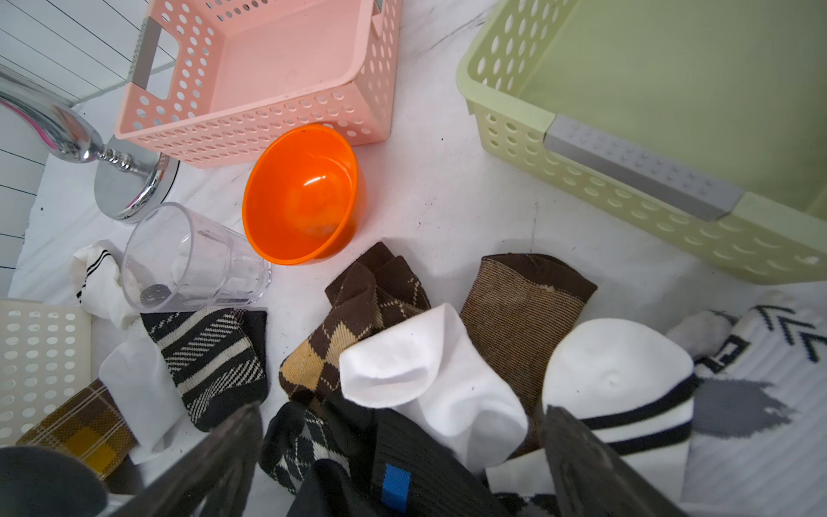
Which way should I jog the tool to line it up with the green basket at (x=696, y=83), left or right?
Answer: From what I can see, right.
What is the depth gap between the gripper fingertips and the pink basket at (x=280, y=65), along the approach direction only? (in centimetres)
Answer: Estimated 35.3 centimetres.
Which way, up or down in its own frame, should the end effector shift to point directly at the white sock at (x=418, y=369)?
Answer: In gripper coordinates, the vertical direction toward the white sock at (x=418, y=369) is down.
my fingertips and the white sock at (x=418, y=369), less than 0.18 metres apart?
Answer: Yes
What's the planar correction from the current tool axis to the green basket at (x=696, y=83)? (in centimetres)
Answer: It's 20.0 centimetres right and 10.0 centimetres up.
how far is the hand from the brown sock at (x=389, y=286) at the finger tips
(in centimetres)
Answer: Roughly 13.8 centimetres.
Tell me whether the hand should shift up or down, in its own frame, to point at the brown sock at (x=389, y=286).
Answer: For pointing at the brown sock at (x=389, y=286), the required vertical shift in the tool frame is down.
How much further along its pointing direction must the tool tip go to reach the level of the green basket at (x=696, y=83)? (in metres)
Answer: Around 0.165 metres forward.
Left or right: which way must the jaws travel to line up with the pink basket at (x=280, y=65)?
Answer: For the pink basket at (x=280, y=65), it's left.
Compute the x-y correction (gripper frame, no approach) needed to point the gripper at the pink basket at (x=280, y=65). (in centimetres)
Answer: Move the gripper 15.3 centimetres left and 12.7 centimetres up.
